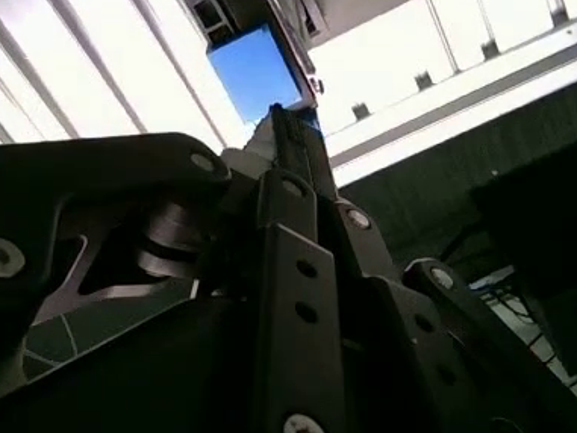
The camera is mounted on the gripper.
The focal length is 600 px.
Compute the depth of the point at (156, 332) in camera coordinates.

Around 80 mm.

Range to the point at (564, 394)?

Approximately 102 mm.

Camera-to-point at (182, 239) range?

Around 109 mm.

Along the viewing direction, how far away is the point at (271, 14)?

It's roughly 174 mm from the lens.

